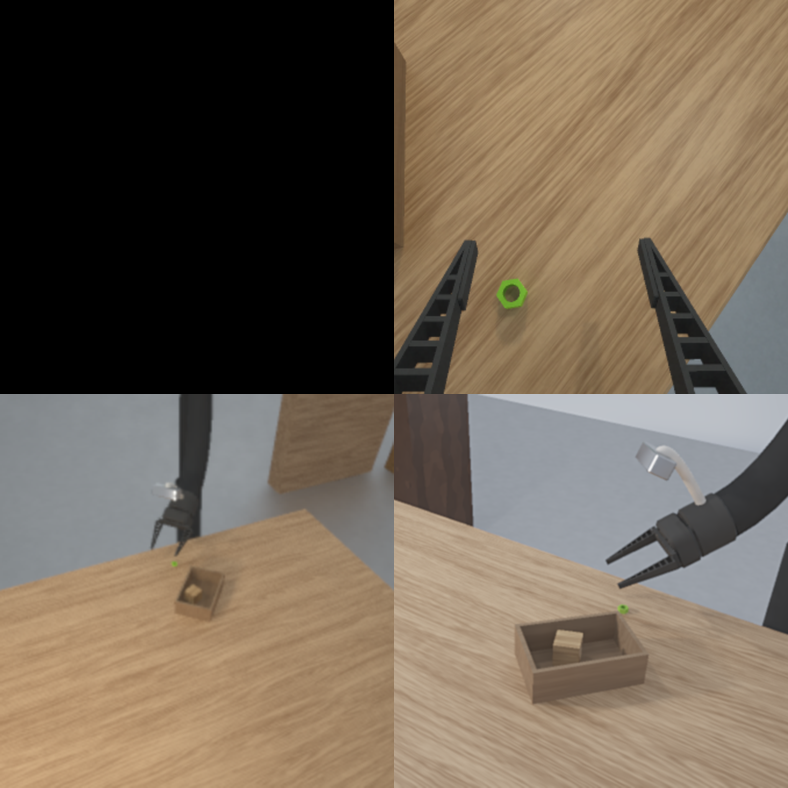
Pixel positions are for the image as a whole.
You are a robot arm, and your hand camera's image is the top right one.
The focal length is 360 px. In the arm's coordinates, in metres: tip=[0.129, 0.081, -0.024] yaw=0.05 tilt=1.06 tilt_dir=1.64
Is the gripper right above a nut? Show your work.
Nut: at (506, 287)
Spot straight below the gripper: (560, 266)
Gap right in the picture ~ -0.027 m
Gap up in the picture ~ -0.012 m
Picture right, in the arm's axes = (cos(yaw), sin(yaw)) = (cos(0.05), sin(0.05)) = (0.999, 0.050)
Picture up, in the arm's axes = (-sin(yaw), cos(yaw)) = (-0.050, 0.999)
Move = gap right * picture right + gap up * picture up = -0.027 * (0.999, 0.050) + (-0.012) * (-0.050, 0.999) = (-0.026, -0.013) m
New position = tip + move = (0.129, 0.081) + (-0.026, -0.013) = (0.103, 0.068) m
Length of the move = sqrt((-0.026)**2 + (-0.013)**2) = 0.029 m
Lined up (within 0.02 m)? 0.029 >= 0.02, so no
